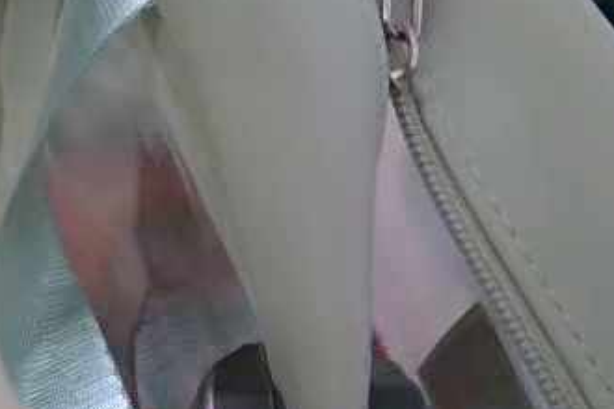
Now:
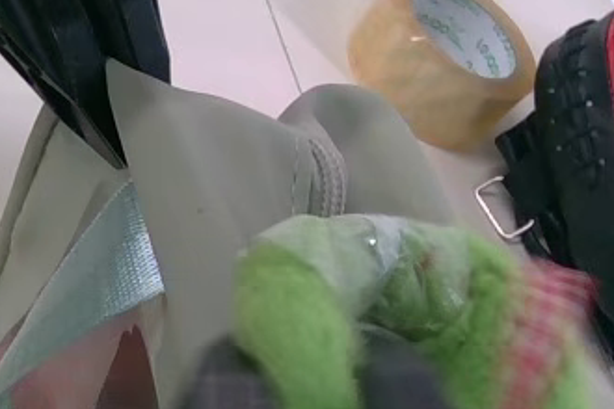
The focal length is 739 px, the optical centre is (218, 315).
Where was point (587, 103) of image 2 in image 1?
out of view
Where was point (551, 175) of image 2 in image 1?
out of view
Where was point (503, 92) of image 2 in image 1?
out of view
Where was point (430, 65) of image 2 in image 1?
out of view
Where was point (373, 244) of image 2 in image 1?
moved
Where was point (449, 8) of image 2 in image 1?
out of view
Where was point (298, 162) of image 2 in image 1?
out of view
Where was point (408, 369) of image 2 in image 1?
on the gripper
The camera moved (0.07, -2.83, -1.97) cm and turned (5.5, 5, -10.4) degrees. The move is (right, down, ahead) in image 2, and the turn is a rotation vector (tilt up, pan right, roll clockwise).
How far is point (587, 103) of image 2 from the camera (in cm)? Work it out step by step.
Same point in image 1: out of view, so can't triangulate
Estimated depth ≈ 38.2 cm
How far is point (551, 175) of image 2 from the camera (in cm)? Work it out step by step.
Same point in image 1: out of view, so can't triangulate
Estimated depth ≈ 39.0 cm
